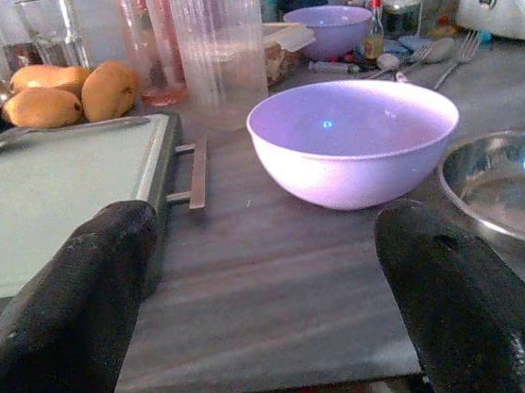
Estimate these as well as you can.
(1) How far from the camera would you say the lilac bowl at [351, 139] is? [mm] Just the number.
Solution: 306
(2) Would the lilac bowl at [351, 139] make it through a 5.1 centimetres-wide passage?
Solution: no
